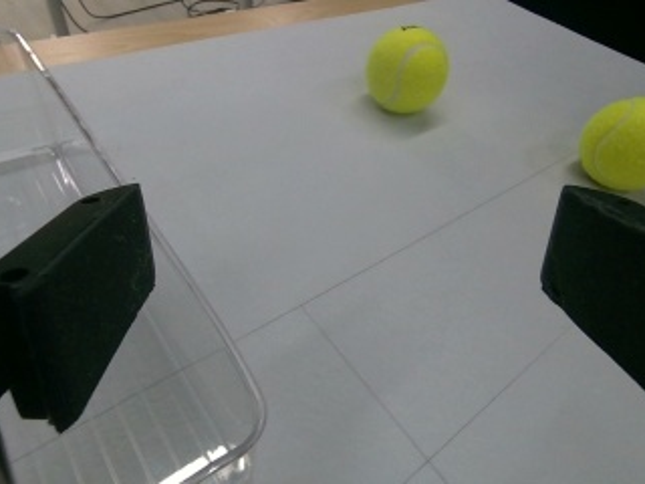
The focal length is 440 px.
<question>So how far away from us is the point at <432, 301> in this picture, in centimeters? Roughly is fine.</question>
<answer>24</answer>
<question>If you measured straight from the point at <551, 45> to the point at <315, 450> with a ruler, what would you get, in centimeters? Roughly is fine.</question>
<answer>56</answer>
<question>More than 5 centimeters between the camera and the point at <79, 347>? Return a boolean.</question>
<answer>true</answer>
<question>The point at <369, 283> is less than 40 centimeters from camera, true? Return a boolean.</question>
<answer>true</answer>
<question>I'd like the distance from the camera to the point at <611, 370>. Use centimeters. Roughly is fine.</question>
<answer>22</answer>
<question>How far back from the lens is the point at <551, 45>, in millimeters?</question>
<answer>532</answer>
